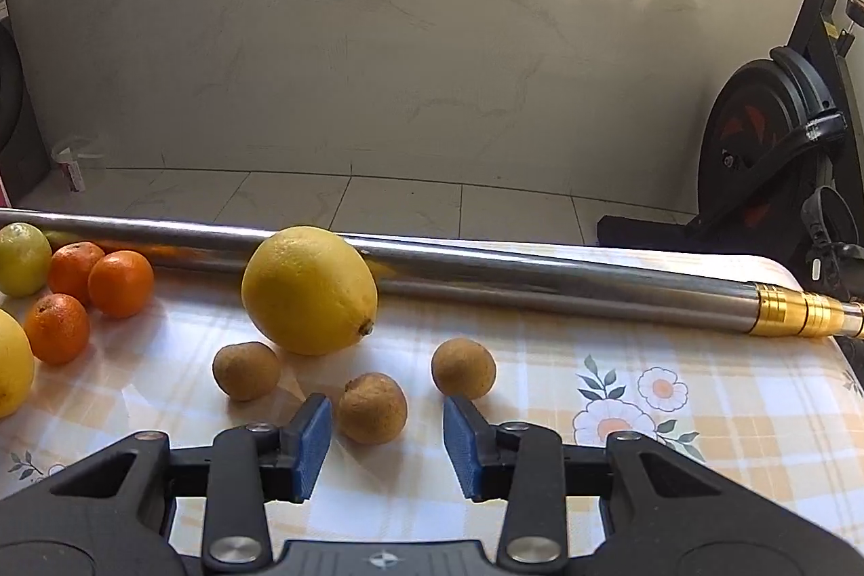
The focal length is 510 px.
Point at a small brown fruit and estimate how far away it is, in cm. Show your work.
Position in the image: (372, 407)
Edges: (370, 372), (370, 446)
Span in the image = 446 − 372 = 74 px
True span ≈ 2.7 cm
Distance = focal length × true span ÷ span in the image = 510 × 2.7 ÷ 74 = 18.6 cm
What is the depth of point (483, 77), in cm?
106.1
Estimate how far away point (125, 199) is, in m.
1.263
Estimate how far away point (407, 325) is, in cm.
23.6
